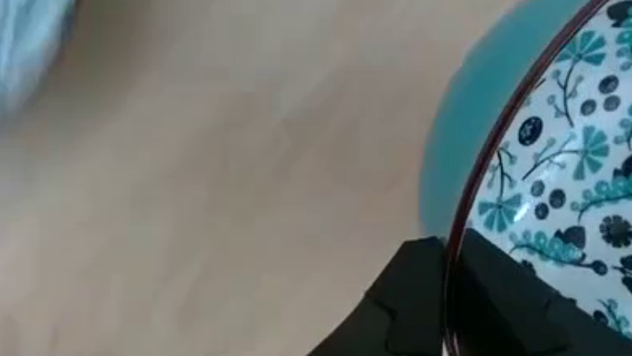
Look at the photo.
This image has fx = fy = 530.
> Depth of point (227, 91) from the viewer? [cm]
19.7 cm
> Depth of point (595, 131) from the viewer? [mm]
148 mm
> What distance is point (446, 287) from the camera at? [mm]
86 mm
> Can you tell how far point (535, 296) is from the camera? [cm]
7.1 cm
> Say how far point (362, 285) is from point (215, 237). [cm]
6.2 cm
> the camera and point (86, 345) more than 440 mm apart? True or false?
false
